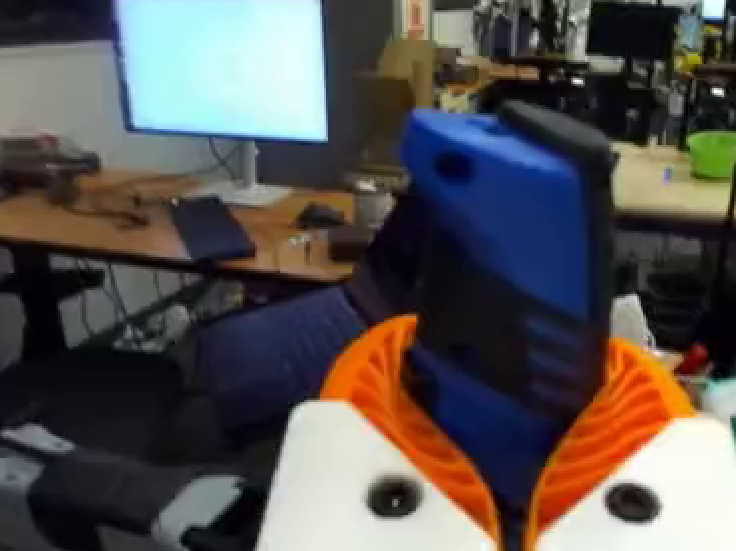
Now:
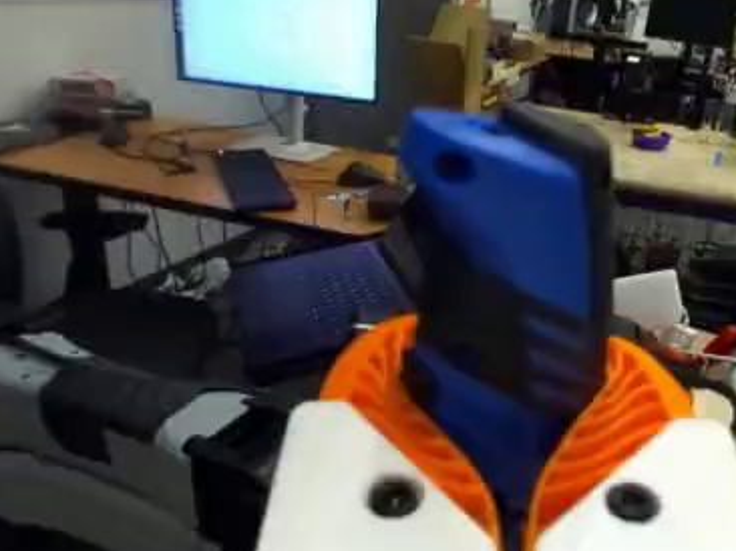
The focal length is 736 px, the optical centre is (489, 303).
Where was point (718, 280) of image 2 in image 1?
[678, 292]
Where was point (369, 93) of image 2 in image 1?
[319, 133]
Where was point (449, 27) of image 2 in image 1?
[395, 60]
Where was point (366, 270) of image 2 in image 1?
[333, 314]
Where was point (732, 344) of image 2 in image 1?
[699, 364]
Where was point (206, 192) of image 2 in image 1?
[161, 244]
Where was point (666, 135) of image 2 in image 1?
[615, 153]
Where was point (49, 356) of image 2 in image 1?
[33, 453]
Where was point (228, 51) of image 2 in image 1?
[174, 99]
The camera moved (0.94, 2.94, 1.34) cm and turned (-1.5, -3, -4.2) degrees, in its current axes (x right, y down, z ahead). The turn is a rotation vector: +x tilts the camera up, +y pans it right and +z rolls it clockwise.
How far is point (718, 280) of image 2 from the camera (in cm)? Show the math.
Same point in image 1: (678, 292)
Lens distortion: small
Without the rotation = (678, 292) rotated by (1.5, 3, 4.2) degrees = (721, 288)
Shift in y = 288 - 280 = 8 px, too small to triangulate
Estimated depth ≈ 288.7 cm
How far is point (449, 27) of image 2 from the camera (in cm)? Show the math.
Same point in image 1: (395, 60)
Lens distortion: small
Without the rotation = (395, 60) rotated by (1.5, 3, 4.2) degrees = (452, 35)
Shift in y = 35 - 27 = 8 px, too small to triangulate
Estimated depth ≈ 244.5 cm
